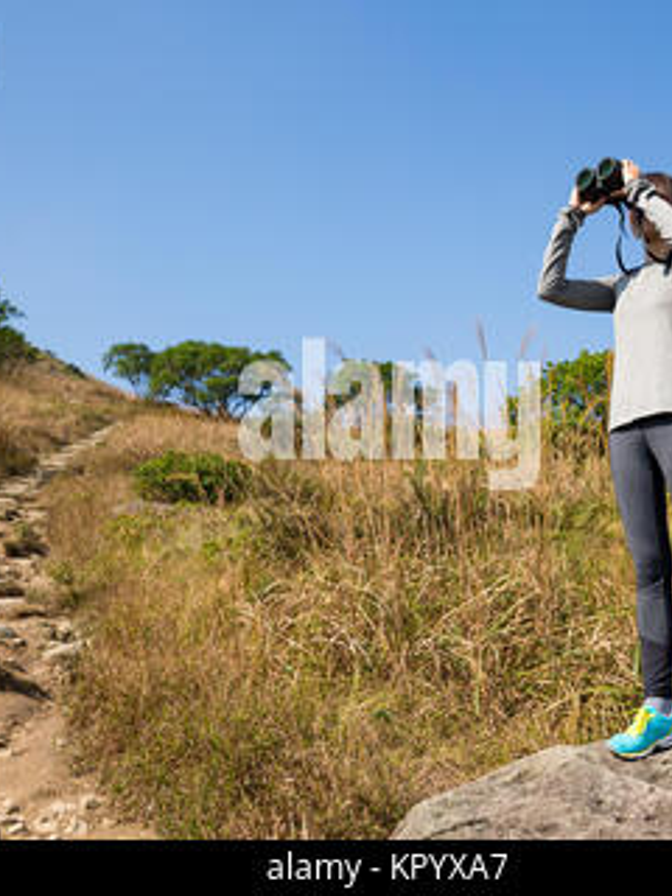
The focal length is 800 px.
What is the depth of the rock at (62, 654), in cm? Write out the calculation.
Edges: (41, 653), (82, 649)
Actual span: about 27.4 cm
Span in the image = sqrt((82 - 41)^2 + (653 - 649)^2) = 41 px
Depth = focal length * actual span / span in the image = 800 * 27.4 / 41 = 534.6 cm
